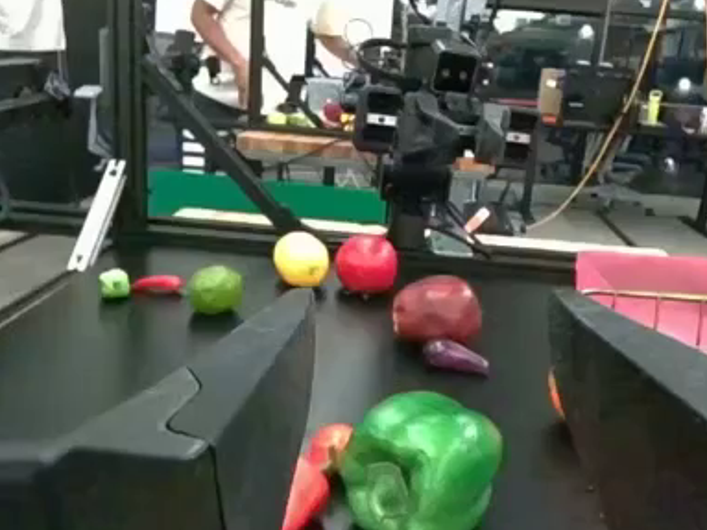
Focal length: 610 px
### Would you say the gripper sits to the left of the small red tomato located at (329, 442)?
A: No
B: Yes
A: No

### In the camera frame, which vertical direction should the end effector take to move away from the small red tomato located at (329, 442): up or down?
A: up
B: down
A: up

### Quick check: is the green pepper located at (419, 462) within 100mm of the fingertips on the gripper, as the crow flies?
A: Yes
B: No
B: No

